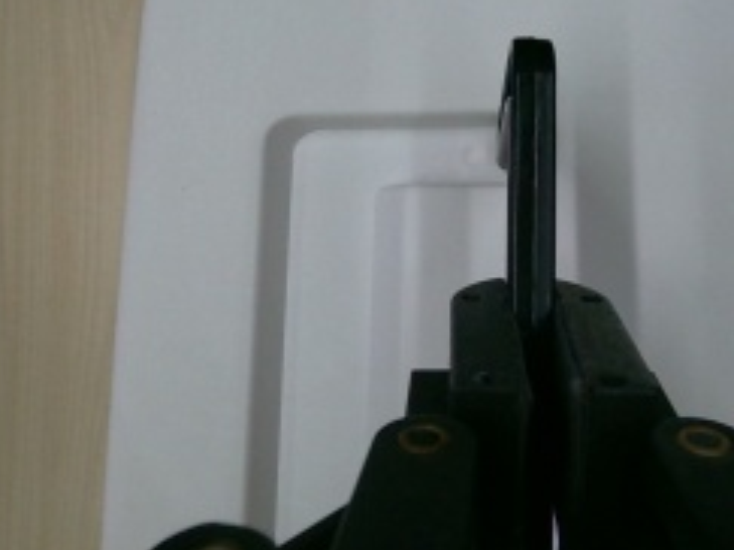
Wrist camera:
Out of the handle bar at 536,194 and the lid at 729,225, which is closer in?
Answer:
the handle bar
